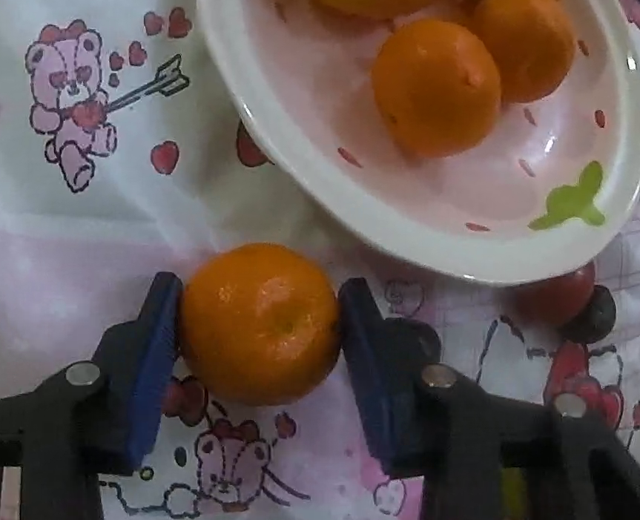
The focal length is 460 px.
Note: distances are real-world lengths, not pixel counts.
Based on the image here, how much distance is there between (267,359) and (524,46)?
129 mm

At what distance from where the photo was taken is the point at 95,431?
0.226ft

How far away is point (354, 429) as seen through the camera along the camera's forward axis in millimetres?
138

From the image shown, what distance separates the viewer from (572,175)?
163 mm

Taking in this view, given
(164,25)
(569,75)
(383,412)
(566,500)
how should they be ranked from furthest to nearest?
1. (569,75)
2. (164,25)
3. (383,412)
4. (566,500)

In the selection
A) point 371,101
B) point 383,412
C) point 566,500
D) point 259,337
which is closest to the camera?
point 566,500

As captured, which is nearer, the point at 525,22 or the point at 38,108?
the point at 38,108

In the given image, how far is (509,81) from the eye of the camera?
0.471 ft

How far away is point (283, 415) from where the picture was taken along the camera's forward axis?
0.13m

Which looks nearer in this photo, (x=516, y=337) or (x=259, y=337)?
(x=259, y=337)

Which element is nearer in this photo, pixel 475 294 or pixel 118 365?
pixel 118 365

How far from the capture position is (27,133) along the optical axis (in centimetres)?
10.7

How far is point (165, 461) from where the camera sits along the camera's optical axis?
0.392 ft

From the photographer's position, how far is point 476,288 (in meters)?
0.15

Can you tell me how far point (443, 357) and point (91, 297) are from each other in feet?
0.36

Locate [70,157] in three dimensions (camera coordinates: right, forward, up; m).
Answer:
(-0.070, 0.113, 0.027)

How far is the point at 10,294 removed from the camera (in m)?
0.10

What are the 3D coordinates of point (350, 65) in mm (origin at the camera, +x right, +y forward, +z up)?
(12, 149, 67)

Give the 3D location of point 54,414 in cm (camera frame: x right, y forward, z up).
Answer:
(-4.4, 6.6, -2.9)

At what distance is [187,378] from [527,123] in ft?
0.52

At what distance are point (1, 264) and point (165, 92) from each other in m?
0.07

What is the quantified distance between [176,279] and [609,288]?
0.559ft
